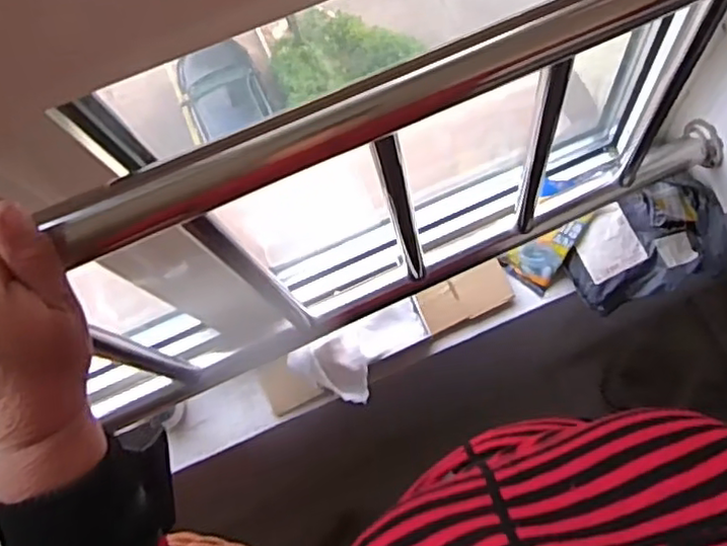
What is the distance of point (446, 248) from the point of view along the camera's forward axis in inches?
28.12

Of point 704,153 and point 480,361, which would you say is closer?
point 704,153

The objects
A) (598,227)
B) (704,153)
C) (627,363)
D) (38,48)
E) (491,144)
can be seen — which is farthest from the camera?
(627,363)

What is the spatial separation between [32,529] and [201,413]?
0.498m

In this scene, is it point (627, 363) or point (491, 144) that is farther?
point (627, 363)

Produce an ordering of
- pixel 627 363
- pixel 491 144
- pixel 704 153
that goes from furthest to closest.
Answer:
1. pixel 627 363
2. pixel 491 144
3. pixel 704 153

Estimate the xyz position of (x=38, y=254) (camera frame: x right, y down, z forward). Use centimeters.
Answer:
(-16.6, -1.1, 36.2)

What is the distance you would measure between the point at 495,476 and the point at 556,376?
1184mm

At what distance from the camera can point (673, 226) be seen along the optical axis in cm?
79.3

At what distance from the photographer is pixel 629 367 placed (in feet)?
4.612

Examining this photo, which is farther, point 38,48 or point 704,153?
point 704,153

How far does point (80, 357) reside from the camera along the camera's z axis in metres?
0.387

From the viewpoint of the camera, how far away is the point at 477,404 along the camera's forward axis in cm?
156.0

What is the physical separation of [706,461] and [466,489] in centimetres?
12.8

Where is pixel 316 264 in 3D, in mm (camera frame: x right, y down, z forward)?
(-56, -12, 844)

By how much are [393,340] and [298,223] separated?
20.6 centimetres

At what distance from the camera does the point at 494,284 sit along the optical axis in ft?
2.846

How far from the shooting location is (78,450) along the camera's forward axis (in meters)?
0.395

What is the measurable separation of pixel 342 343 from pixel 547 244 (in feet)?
0.964

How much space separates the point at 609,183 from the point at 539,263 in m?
0.159

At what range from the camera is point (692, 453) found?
322 mm

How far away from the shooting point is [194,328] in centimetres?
82.8

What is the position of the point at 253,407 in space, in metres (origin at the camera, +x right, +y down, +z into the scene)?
(-0.137, 0.171, 0.889)
